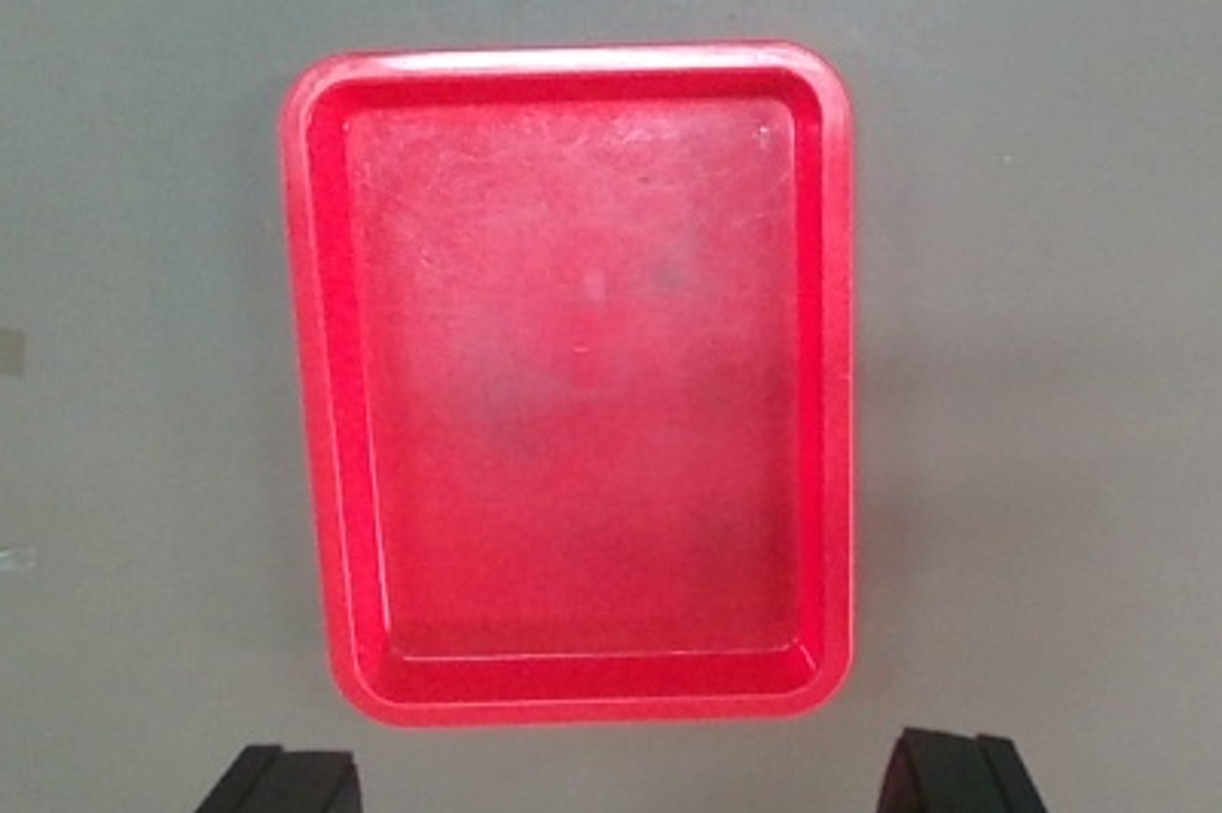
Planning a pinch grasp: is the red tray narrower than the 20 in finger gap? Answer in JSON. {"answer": true}
